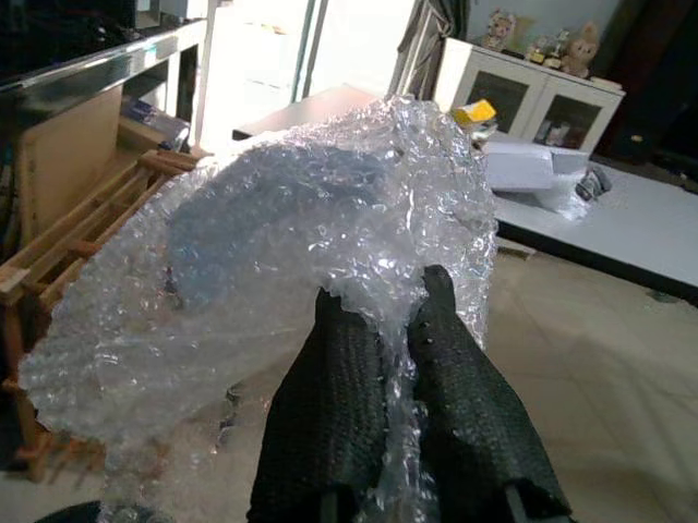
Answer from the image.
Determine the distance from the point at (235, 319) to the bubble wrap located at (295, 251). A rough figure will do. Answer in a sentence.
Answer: Going straight from the point at (235, 319) to the bubble wrap located at (295, 251) covers 24 millimetres.
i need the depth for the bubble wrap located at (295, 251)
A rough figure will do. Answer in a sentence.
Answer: The image puts the bubble wrap located at (295, 251) at a depth of 102 millimetres.
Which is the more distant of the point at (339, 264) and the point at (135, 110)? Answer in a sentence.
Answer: Between the point at (339, 264) and the point at (135, 110), the greater distance from the camera belongs to the point at (135, 110).
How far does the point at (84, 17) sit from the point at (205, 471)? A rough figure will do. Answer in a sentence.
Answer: Going straight from the point at (205, 471) to the point at (84, 17) covers 1038 millimetres.
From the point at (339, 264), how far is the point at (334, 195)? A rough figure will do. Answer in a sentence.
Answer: The 3D distance between the point at (339, 264) and the point at (334, 195) comes to 19 millimetres.
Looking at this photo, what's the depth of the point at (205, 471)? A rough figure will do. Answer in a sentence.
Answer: The depth of the point at (205, 471) is 114 millimetres.
